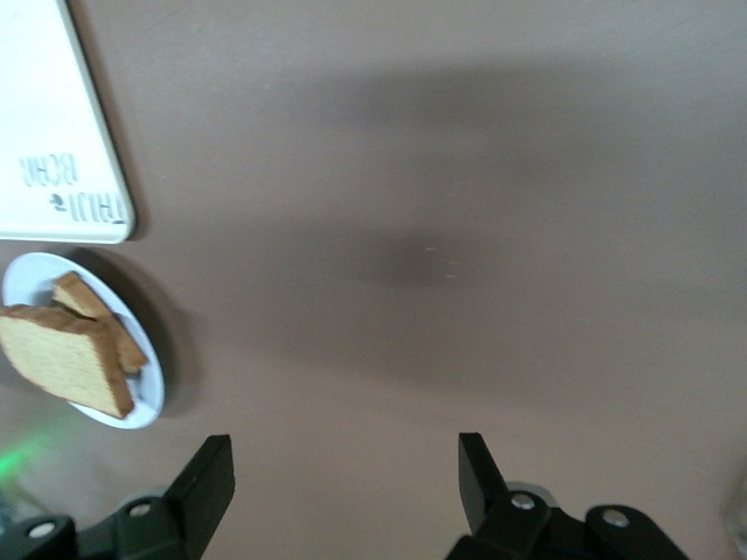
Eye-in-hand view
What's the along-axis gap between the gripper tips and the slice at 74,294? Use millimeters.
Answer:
approximately 268 millimeters
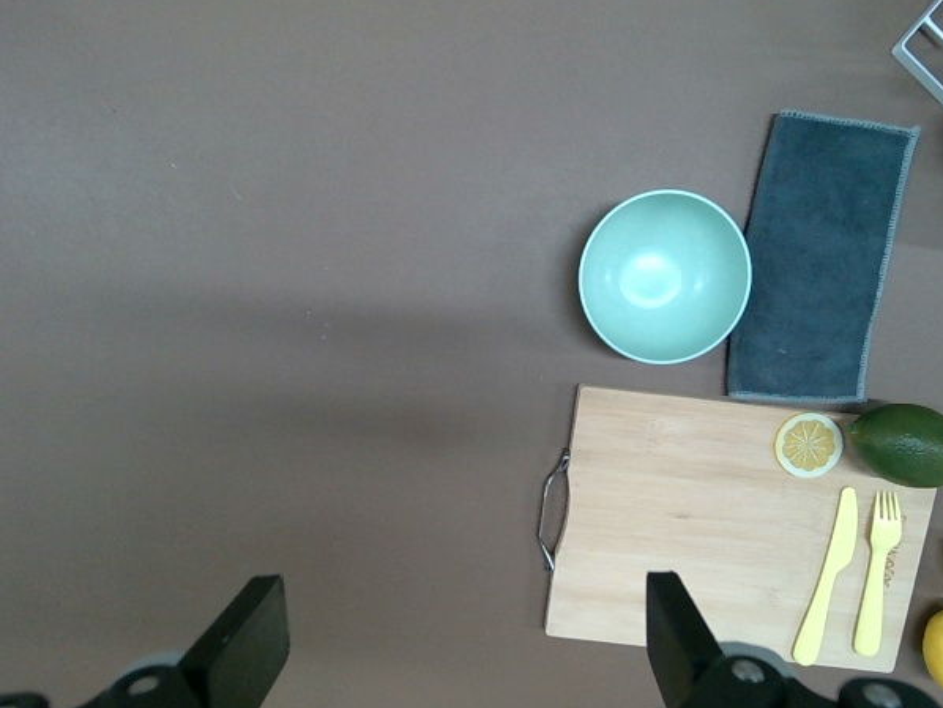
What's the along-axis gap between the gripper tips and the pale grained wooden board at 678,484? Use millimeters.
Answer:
approximately 363 millimeters
